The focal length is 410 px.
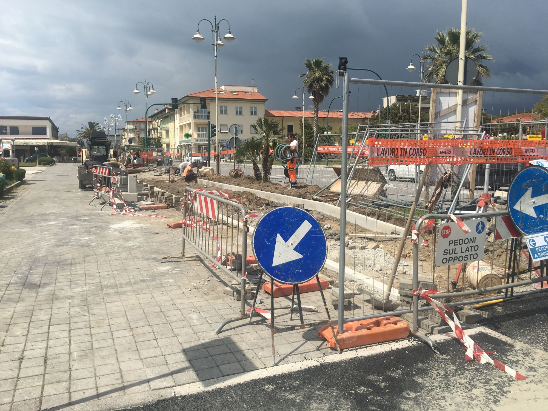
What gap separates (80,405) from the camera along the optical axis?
123 inches

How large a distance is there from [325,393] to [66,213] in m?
12.7

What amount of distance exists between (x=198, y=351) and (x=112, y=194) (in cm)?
1228

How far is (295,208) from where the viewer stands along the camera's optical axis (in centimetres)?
436

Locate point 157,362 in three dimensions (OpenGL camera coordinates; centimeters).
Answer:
(-108, -145, -379)

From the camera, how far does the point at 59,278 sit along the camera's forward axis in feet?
20.9

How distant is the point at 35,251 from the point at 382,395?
7493 millimetres

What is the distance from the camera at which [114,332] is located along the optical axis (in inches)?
175

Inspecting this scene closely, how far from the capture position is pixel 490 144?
5.34 m

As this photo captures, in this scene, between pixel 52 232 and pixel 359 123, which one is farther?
pixel 52 232

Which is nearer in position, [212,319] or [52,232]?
[212,319]

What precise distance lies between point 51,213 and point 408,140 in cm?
1284

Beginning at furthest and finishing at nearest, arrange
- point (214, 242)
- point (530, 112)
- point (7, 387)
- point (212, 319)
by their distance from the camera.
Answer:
point (530, 112) → point (214, 242) → point (212, 319) → point (7, 387)

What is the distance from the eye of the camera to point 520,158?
222 inches

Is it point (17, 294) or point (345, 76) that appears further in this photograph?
point (17, 294)

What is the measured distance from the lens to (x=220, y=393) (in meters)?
3.31

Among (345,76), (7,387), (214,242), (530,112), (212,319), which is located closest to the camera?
(7,387)

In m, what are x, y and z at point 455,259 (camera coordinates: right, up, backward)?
(2.04, -0.60, -4.61)

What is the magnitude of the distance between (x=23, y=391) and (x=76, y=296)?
2382mm

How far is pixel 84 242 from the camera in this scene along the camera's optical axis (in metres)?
9.12

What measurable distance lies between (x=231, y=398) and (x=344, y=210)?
78.6 inches

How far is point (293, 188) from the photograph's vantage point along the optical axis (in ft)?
48.6

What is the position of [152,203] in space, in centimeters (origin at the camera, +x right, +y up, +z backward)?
(-432, 6, -1465)
